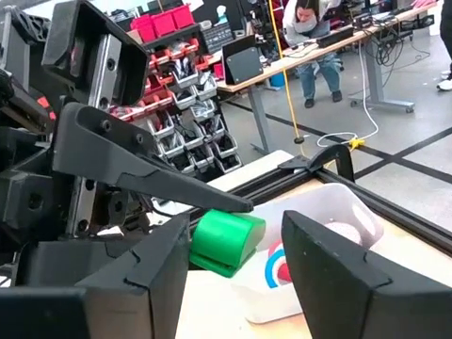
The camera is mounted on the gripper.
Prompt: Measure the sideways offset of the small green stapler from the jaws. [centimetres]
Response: 0.4 centimeters to the left

